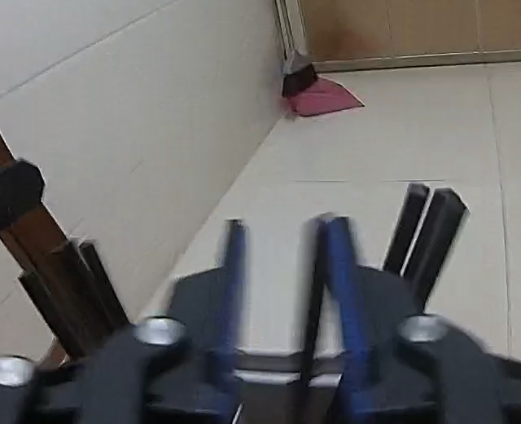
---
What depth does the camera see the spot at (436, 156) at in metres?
1.42m
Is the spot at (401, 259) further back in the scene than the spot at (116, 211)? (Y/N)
N
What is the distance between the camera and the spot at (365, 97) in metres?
1.88m
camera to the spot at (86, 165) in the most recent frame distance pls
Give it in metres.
0.96m
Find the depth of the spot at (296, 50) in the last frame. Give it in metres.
1.84m
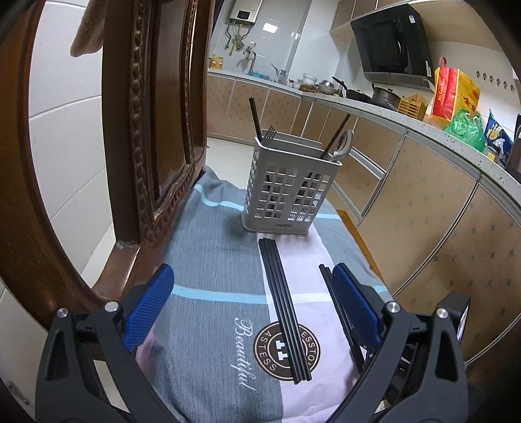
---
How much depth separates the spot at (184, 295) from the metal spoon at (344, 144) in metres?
0.09m
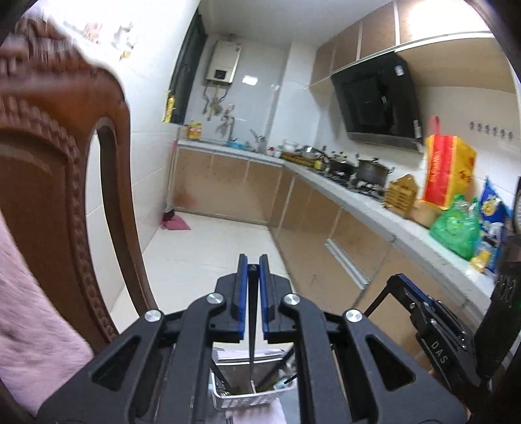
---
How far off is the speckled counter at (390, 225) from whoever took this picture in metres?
0.63m
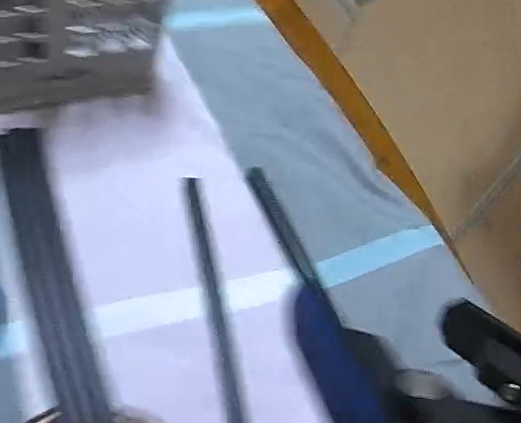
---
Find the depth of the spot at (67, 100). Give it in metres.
0.27m
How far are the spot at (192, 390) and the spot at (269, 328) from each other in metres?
0.05m
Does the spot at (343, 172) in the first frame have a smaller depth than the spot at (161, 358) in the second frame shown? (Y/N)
N
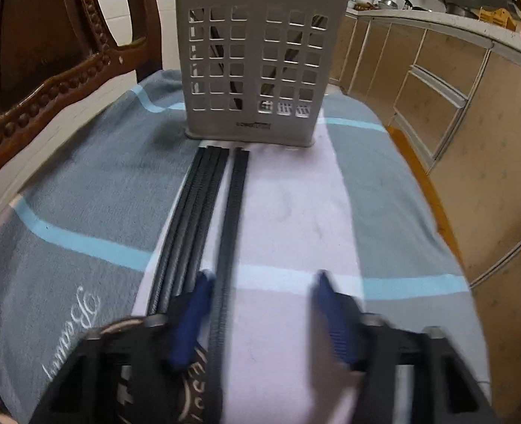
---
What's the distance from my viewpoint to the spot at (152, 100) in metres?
0.27m
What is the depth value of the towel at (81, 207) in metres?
0.15m
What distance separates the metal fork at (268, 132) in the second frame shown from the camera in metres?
0.33m
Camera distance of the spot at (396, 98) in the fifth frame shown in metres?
0.83m
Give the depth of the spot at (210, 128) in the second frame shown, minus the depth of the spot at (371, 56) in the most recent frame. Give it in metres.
1.03m
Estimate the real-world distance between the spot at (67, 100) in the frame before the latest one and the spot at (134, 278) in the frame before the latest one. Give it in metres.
0.12m
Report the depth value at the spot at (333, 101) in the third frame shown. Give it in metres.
1.91m
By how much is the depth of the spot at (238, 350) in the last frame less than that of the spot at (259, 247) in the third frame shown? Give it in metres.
1.79m
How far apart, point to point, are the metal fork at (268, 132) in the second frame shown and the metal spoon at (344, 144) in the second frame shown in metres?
0.14m
